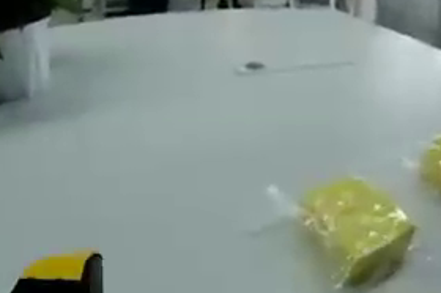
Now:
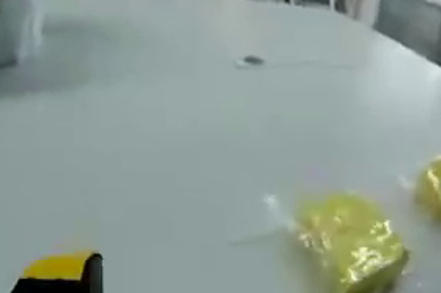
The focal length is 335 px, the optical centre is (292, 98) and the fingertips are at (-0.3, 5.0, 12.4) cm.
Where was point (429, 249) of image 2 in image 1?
[437, 223]
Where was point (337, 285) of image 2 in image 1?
[343, 264]
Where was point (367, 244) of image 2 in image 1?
[372, 223]
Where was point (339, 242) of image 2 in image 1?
[343, 223]
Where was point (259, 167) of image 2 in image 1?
[262, 167]
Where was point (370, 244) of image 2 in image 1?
[375, 223]
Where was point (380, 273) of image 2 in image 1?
[386, 248]
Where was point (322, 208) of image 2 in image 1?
[324, 192]
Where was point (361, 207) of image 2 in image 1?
[364, 189]
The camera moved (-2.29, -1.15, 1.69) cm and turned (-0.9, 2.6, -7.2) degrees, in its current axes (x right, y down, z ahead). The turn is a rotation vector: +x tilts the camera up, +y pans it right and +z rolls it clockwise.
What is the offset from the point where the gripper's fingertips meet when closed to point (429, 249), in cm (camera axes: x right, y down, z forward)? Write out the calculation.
Match in image 1: (437, 223)
Lens distortion: too large to triangulate
Depth ≈ 30.8 cm
Right of the camera ≈ 14.6 cm
Down from the camera ≈ 16.0 cm
Offset = (right, down, depth) - fingertips = (14.6, 16.0, 30.8) - (-0.3, 5.0, 12.4) = (14.9, 11.0, 18.4) cm
Between the fingers? no
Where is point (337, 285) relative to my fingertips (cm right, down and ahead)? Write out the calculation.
Match in image 1: (343, 264)
Lens distortion: too large to triangulate
Depth ≈ 22.1 cm
Right of the camera ≈ 3.4 cm
Down from the camera ≈ 14.0 cm
Offset = (right, down, depth) - fingertips = (3.4, 14.0, 22.1) - (-0.3, 5.0, 12.4) = (3.7, 9.0, 9.7) cm
Between the fingers? no
